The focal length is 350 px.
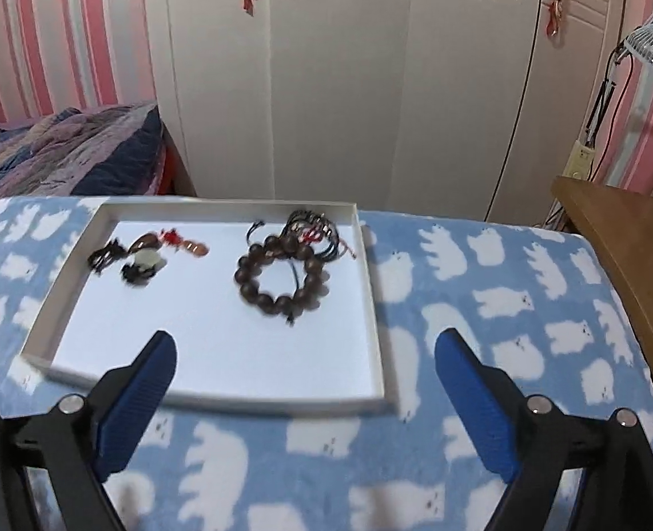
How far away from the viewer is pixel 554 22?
28.31 inches

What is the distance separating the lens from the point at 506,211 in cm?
124.2

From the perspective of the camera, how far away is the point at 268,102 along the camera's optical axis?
1000 millimetres

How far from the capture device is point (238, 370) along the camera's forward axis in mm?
296

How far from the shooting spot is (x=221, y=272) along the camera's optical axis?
371mm

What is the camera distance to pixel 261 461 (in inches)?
9.56

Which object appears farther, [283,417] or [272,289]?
[272,289]

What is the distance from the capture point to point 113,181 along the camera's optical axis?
0.848 metres

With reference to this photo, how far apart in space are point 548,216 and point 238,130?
1268mm

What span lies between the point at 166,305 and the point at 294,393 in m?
0.159

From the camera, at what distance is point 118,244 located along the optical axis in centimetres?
36.4

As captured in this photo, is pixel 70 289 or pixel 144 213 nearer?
pixel 70 289

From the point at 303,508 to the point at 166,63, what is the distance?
3.820 feet

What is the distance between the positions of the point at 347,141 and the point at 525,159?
0.651m

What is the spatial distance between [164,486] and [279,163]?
107.5 centimetres

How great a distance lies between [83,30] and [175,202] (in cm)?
176.3

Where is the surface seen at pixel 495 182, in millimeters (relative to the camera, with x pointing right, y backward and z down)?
(619, -1150, -288)

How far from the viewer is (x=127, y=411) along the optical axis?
0.072 m

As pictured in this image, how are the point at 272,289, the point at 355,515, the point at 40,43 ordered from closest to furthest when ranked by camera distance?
the point at 355,515 → the point at 272,289 → the point at 40,43

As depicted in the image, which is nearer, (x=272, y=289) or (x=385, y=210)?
(x=272, y=289)

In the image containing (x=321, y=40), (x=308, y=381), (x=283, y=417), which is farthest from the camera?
(x=321, y=40)

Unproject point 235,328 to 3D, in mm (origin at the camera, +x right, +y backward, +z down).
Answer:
(-86, -325, 61)

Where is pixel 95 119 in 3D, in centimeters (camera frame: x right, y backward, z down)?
(-98.2, -116.9, -60.6)
